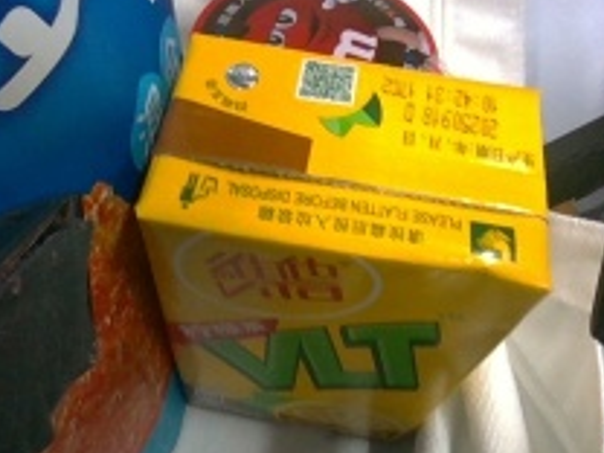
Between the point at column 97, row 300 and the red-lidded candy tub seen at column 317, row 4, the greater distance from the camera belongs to the red-lidded candy tub seen at column 317, row 4.
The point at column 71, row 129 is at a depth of 86 millimetres.
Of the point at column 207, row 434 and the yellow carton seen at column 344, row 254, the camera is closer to the yellow carton seen at column 344, row 254.
